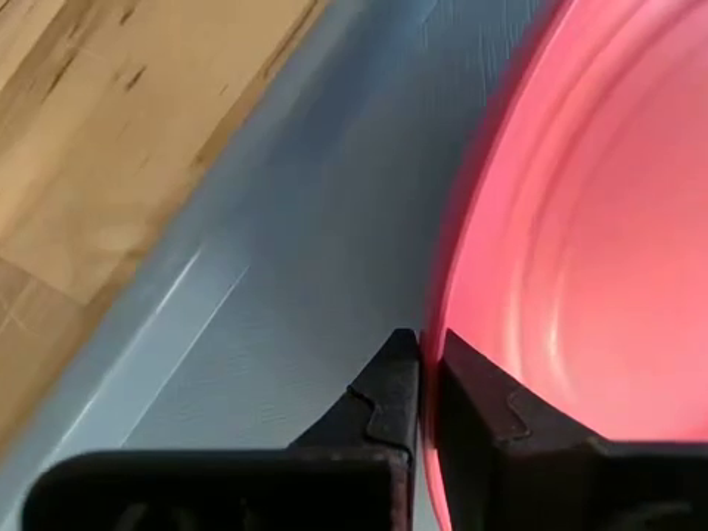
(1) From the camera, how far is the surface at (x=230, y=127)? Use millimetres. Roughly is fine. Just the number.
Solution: 133
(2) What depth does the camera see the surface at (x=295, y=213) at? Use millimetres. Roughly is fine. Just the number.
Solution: 137
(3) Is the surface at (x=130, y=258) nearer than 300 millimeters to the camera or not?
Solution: yes
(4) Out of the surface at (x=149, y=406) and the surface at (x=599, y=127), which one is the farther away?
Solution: surface at (x=149, y=406)
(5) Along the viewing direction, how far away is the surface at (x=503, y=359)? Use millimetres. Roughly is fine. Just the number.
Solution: 123
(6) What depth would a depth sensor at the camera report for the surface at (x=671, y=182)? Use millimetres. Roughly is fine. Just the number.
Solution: 127
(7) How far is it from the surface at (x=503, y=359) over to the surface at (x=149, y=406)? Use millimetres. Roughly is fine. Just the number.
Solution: 99
